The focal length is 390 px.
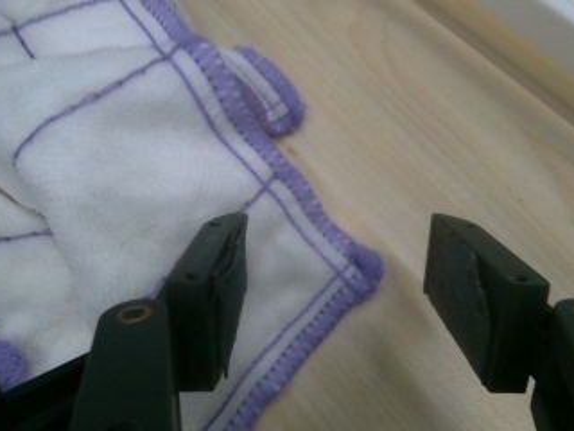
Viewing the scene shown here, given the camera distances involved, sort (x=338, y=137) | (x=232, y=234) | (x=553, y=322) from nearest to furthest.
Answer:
(x=553, y=322) → (x=232, y=234) → (x=338, y=137)

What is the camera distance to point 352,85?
14.7cm

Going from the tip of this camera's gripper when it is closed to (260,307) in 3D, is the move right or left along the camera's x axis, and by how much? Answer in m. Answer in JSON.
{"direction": "left", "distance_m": 0.021}

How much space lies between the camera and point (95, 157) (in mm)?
108

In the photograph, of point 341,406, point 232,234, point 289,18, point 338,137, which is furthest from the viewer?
point 289,18

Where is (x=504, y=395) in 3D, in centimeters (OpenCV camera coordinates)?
(6.1, 5.1, 10.7)

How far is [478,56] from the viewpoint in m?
0.151

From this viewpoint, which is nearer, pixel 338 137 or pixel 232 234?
pixel 232 234

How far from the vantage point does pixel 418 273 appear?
0.120 meters

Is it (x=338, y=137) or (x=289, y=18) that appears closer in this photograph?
(x=338, y=137)

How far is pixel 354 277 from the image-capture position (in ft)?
0.393

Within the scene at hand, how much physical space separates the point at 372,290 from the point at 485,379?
1.95 inches

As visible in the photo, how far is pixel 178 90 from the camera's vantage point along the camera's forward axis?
0.115 meters

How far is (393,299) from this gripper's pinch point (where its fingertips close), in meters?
0.028

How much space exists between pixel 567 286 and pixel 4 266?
170mm

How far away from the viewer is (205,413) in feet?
0.350

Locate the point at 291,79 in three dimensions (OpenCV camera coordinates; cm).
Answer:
(0.2, -5.2, 14.9)

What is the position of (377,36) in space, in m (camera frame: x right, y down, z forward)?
(0.037, -0.072, 0.156)

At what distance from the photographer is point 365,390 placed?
109 millimetres

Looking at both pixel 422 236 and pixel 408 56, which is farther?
pixel 408 56

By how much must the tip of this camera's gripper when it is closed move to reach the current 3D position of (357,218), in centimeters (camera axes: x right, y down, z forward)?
(1.0, -0.6, 1.6)

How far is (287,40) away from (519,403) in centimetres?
14.7

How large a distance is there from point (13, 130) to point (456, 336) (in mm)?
124

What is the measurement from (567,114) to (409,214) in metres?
0.075

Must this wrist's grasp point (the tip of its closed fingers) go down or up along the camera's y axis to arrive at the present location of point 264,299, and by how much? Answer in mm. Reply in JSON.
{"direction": "down", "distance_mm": 19}

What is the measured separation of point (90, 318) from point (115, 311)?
1.11 inches

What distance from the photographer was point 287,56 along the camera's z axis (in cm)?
15.3
